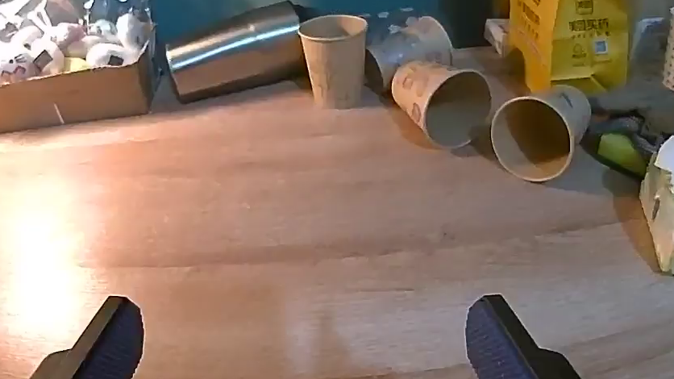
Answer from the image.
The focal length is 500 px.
Is it wrong to say the yellow pouch at pixel 568,22 isn't to the left of the paper cup at pixel 331,39?
No
In a pixel editor, which arrow, right or left, would you hold to drag a marker placed on the printed cup at pixel 447,102 over to the paper cup at pixel 331,39?
Left
Pushing the yellow pouch at pixel 568,22 from its right side in the image, would it travel toward the edge or the middle of the photo?
The middle
